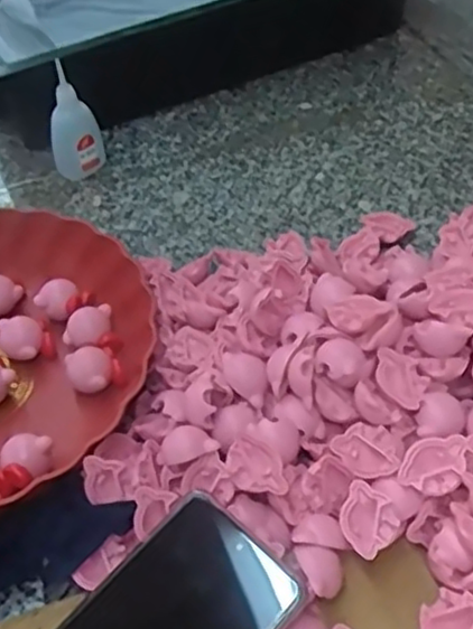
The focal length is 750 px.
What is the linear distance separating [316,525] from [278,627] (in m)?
0.06

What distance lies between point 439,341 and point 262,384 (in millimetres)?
100

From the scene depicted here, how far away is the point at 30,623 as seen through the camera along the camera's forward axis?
37.3 centimetres

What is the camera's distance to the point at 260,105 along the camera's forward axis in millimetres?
684

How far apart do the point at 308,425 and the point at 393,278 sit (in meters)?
0.13

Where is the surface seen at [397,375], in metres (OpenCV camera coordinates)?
(0.087, 0.033, 0.410)

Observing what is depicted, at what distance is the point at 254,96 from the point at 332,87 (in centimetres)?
7.3

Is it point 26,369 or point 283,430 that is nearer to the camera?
point 283,430

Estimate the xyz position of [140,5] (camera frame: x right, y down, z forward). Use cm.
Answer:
(-11.3, -36.6, 86.8)

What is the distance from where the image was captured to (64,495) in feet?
1.25

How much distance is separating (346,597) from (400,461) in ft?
0.24

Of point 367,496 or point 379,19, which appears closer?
point 367,496

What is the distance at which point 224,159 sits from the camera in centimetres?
63.4

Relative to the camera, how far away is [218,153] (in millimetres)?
639

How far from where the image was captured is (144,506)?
380mm

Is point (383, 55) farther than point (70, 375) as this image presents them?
Yes

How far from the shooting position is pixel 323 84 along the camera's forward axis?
0.70 m

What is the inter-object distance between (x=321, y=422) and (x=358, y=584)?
85 mm

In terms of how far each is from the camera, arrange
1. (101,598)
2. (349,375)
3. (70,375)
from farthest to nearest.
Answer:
(70,375) → (349,375) → (101,598)

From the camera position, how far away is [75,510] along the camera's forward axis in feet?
1.25

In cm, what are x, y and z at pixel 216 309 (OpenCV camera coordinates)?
(-1.3, -0.3, 47.1)

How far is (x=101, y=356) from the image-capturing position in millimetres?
464

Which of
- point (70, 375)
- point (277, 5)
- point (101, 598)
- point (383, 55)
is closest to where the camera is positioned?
point (101, 598)
